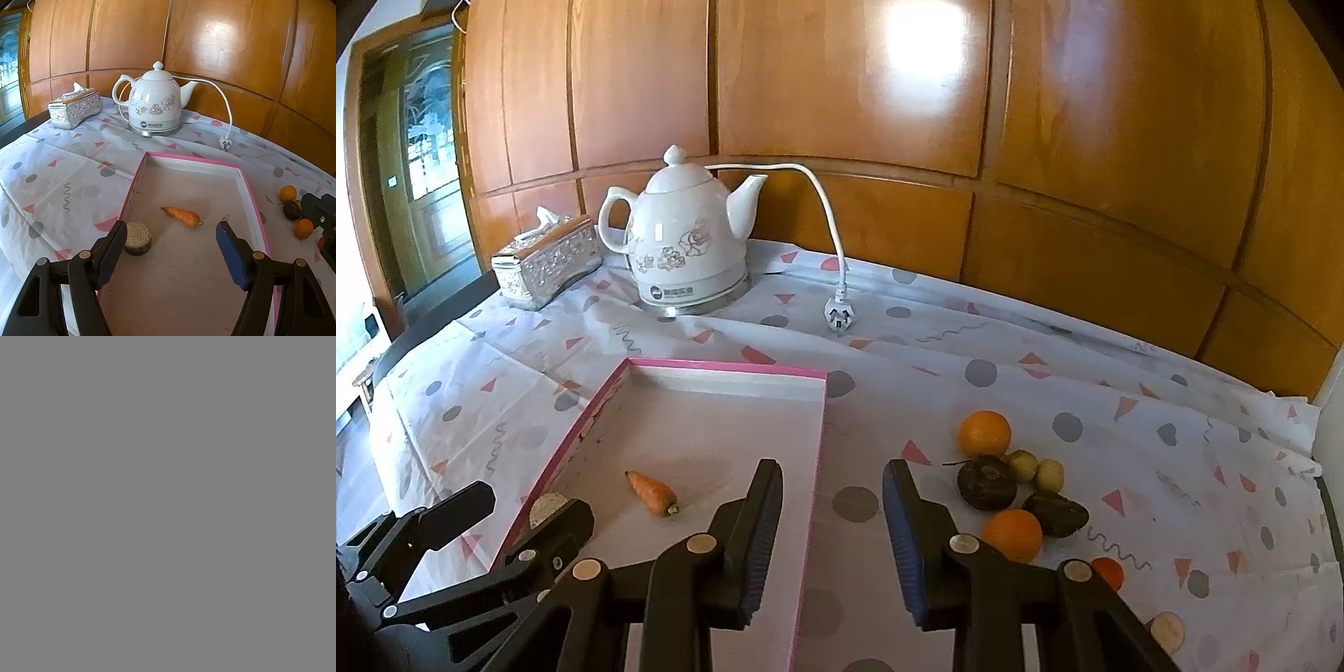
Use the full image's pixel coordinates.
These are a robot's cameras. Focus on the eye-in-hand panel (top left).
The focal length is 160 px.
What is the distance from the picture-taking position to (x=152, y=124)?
39.0cm

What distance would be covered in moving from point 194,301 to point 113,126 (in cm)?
44.3

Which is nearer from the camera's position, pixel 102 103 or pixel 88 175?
pixel 88 175

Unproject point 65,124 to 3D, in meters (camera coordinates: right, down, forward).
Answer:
(-0.323, -0.142, 0.412)

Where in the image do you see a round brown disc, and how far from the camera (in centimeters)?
(137, 238), 15.6 centimeters

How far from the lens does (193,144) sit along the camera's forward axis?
36.3cm

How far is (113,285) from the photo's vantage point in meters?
0.129

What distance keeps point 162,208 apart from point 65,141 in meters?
0.337

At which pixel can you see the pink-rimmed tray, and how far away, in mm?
(224, 189), 268 mm

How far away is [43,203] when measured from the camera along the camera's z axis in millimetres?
200

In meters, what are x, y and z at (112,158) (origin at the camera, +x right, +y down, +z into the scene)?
(-0.115, -0.020, 0.312)

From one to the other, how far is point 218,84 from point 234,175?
0.316 meters

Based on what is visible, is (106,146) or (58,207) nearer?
(58,207)

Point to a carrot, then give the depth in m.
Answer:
(183, 217), 0.200 m

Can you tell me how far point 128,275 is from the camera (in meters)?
0.142

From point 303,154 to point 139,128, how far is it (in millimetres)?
554

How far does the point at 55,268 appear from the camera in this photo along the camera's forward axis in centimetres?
5.6

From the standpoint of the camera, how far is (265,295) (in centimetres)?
3.9

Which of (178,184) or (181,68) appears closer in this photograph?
(178,184)

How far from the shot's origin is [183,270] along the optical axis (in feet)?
0.504
